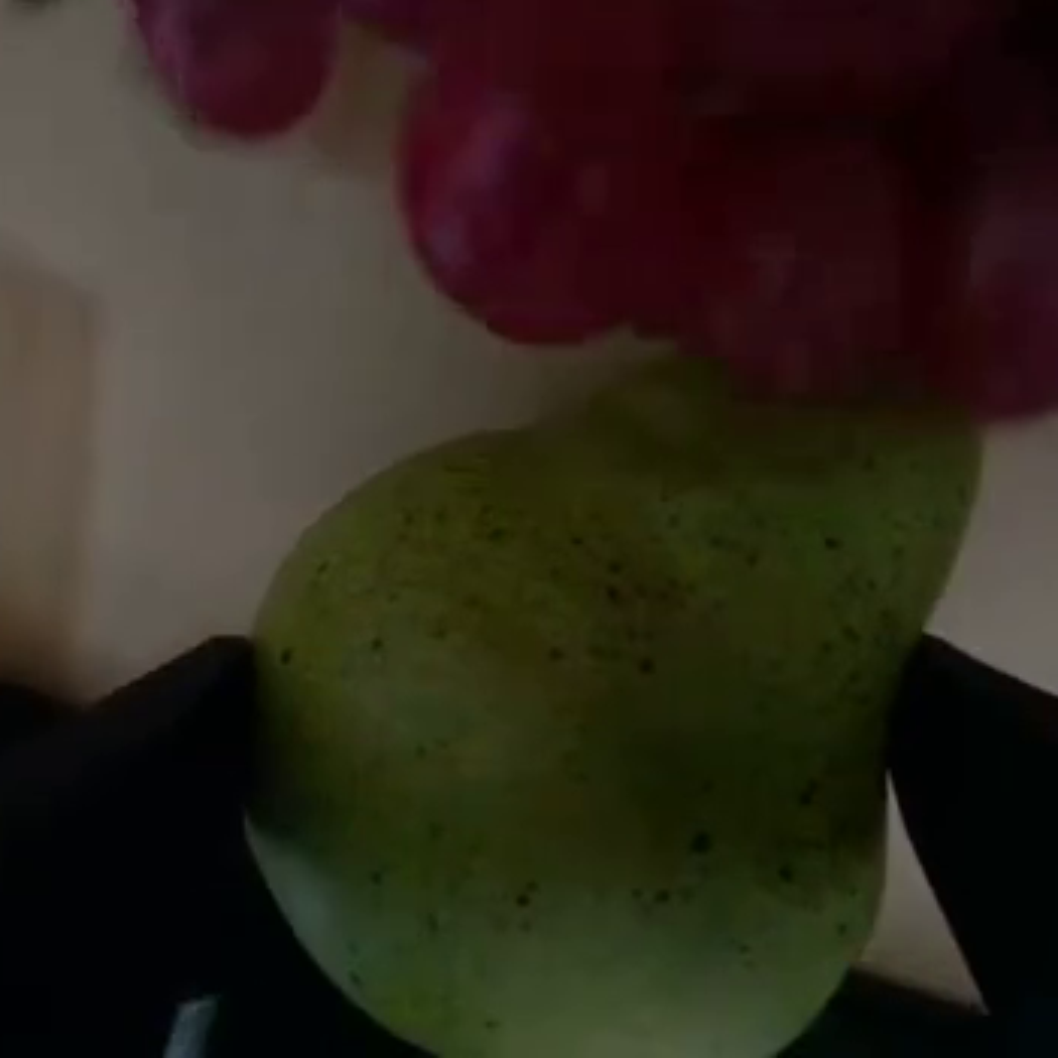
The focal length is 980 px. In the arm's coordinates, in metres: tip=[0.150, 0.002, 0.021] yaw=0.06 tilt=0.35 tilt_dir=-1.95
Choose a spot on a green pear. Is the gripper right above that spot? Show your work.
Green pear: pixel (590, 621)
Going straight down, the gripper lands at: (584, 694)
Gap right in the image ≈ 0.000 m
Gap up in the image ≈ 0.021 m
Image right, in the arm's axes = (cos(yaw), sin(yaw)) = (cos(0.06), sin(0.06)) = (0.998, 0.060)
Image up, in the arm's axes = (-sin(yaw), cos(yaw)) = (-0.060, 0.998)
Move = gap right × image right + gap up × image up = 0.000 × (0.998, 0.060) + 0.021 × (-0.060, 0.998) = (-0.001, 0.021) m
Target = tip + move = (0.150, 0.002) + (-0.001, 0.021) = (0.149, 0.023) m
Distance to move = √((-0.001)² + 0.021²) = 0.021 m
Lined up (within 0.02 m)? 0.021 ≥ 0.02, so no
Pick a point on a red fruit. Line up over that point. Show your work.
Red fruit: pixel (536, 191)
Going straight down, the gripper lands at: (584, 694)
Gap right in the image ≈ -0.007 m
Gap up in the image ≈ 0.057 m
Image right, in the arm's axes = (cos(yaw), sin(yaw)) = (cos(0.06), sin(0.06)) = (0.998, 0.060)
Image up, in the arm's axes = (-sin(yaw), cos(yaw)) = (-0.060, 0.998)
Move = gap right × image right + gap up × image up = -0.007 × (0.998, 0.060) + 0.057 × (-0.060, 0.998) = (-0.010, 0.056) m
Target = tip + move = (0.150, 0.002) + (-0.010, 0.056) = (0.140, 0.058) m
Distance to move = √((-0.010)² + 0.056²) = 0.057 m
Lined up to begin with (within 0.02 m)? 0.057 ≥ 0.02, so no
